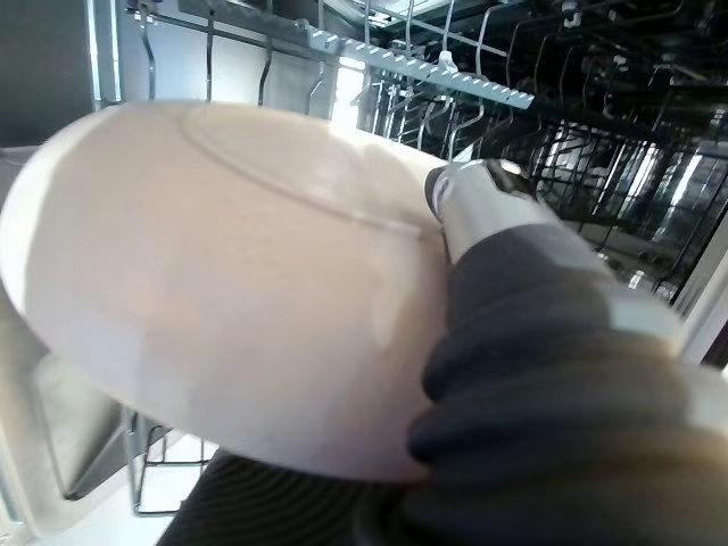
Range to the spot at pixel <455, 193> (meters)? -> The depth is 0.090 meters.
